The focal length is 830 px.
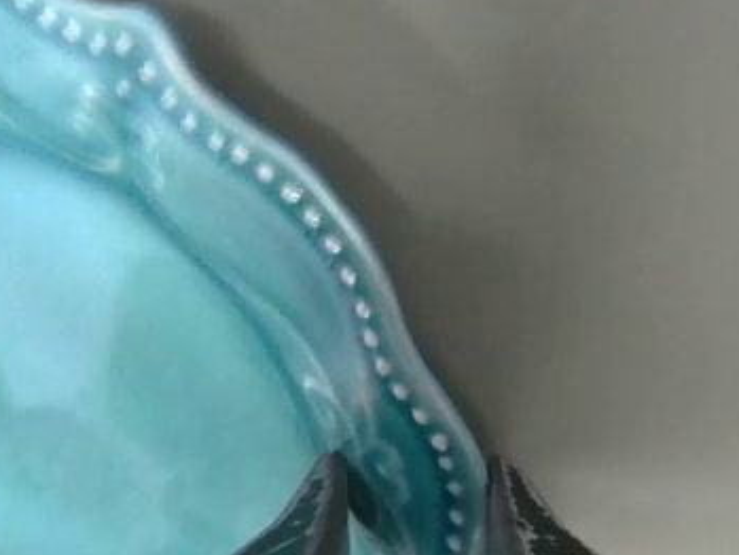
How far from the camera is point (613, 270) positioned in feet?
0.421

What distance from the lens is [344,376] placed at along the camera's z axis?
0.459ft

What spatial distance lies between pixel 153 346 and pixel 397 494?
2.03 inches

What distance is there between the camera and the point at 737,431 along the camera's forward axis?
0.128 m

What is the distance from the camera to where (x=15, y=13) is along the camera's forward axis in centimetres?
13.9

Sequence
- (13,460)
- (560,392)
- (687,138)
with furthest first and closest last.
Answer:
(13,460) → (560,392) → (687,138)

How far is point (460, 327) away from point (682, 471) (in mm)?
45

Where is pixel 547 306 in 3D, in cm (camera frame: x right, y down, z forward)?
(2.9, 0.5, 13.5)

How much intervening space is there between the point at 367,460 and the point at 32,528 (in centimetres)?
7.7

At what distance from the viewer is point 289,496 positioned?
15.2 cm

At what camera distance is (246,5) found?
0.139m

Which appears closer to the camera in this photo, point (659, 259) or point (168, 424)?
point (659, 259)

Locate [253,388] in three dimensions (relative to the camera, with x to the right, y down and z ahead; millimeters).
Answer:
(-20, 20, 149)

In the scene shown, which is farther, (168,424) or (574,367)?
(168,424)

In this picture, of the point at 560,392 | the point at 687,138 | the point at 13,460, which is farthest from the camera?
the point at 13,460

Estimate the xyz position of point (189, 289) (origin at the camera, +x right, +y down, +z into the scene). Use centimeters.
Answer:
(-3.1, 0.2, 14.9)

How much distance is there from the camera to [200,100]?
13.4cm

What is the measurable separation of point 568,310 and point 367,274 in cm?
3.3

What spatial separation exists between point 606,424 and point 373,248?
4.9cm

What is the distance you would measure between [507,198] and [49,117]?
76 mm

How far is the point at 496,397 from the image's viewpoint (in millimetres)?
144

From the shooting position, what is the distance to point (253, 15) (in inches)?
5.49

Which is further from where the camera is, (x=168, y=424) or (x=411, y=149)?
(x=168, y=424)
